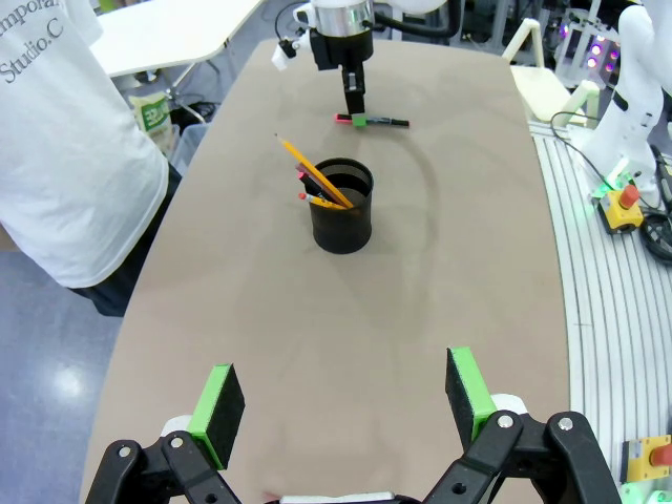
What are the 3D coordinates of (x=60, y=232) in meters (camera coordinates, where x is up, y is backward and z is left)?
(0.045, -0.529, 0.471)

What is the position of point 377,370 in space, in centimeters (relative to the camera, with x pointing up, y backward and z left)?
(-13.1, -43.6, -4.8)

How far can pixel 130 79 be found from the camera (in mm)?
2554

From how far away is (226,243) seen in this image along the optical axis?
536mm

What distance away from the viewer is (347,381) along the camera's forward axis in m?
0.431

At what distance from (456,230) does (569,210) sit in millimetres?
371

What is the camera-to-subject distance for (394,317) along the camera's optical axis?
0.468m

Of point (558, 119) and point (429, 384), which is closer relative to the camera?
point (429, 384)

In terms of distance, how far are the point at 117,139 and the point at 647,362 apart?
1.052 meters

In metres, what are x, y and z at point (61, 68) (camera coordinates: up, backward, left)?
(0.289, -0.418, 0.419)

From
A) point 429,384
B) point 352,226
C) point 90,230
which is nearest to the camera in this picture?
point 429,384

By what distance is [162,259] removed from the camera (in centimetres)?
52.6

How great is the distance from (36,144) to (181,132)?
6.009 ft

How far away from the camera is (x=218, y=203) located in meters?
0.572

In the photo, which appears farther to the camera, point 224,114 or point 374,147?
point 224,114

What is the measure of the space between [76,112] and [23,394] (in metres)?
1.671

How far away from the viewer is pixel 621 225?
0.638 meters

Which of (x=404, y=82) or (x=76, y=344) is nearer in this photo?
(x=404, y=82)

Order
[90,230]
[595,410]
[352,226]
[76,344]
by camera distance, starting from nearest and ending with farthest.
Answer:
[352,226]
[595,410]
[90,230]
[76,344]

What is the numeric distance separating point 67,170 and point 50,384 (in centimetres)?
144.8

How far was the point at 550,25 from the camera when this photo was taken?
2.093 m

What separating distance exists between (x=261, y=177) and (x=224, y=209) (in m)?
0.081

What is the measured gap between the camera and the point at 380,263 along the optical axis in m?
0.507
